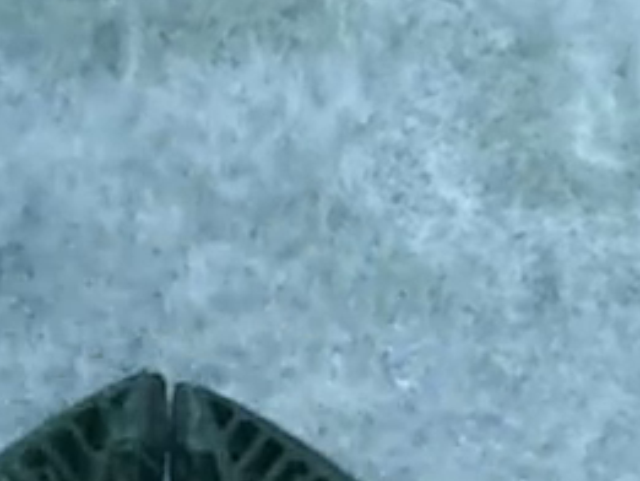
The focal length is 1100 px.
depth to the point at (x=300, y=256) (metres): 0.13
d(the point at (x=552, y=371), the point at (x=391, y=438)) (metres): 0.02
the point at (x=96, y=467) vs the point at (x=552, y=371) nearer camera: point at (x=96, y=467)
the point at (x=523, y=401) to the point at (x=172, y=94) dist (metres): 0.06
the point at (x=601, y=425) observed depth (metres): 0.13
camera depth of the point at (x=523, y=401) (metres): 0.13
